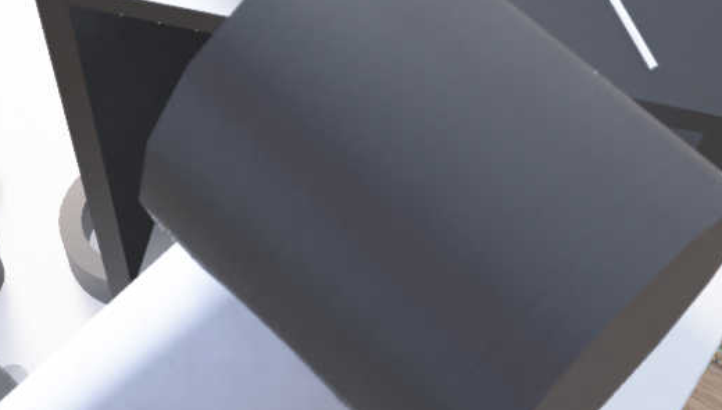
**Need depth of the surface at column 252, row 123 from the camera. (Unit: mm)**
280 millimeters.

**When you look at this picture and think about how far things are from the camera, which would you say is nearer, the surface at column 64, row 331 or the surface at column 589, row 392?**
The surface at column 589, row 392.

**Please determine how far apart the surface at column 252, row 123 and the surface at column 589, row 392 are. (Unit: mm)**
88 millimeters.

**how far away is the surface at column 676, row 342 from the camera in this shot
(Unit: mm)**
1136 millimeters.

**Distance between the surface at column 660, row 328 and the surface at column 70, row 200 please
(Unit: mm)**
849 millimeters.

